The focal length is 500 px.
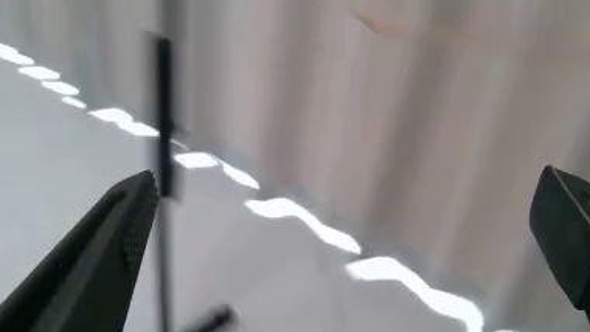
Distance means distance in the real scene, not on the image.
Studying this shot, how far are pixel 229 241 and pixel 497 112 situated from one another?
0.843 metres

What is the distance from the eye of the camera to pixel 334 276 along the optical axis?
1.441 m

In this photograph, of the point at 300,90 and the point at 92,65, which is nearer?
the point at 300,90

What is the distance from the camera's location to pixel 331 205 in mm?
1547

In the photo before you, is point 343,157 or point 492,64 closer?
point 492,64

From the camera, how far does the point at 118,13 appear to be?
185.2 cm

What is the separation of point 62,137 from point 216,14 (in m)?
0.804

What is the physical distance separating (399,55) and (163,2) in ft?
2.809

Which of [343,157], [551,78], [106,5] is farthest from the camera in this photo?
[106,5]

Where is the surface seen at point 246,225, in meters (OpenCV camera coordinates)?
(-0.154, 0.192, 1.597)

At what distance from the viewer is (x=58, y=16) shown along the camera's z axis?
212.2cm

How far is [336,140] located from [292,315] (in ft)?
1.659

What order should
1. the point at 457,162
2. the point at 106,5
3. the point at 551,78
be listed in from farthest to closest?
1. the point at 106,5
2. the point at 457,162
3. the point at 551,78

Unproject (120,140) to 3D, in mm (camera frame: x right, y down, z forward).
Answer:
(-663, -95, 1942)

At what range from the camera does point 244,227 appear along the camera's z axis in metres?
1.589

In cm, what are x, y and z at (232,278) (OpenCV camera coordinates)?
(-17.5, 31.7, 139.8)

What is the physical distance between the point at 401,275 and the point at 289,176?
1.556 ft

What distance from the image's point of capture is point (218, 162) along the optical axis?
5.993 feet

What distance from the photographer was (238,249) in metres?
1.502

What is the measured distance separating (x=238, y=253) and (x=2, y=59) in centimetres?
172.0

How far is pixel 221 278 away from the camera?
1.393 meters

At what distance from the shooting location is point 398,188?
136.3 cm

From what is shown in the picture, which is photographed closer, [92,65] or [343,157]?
[343,157]
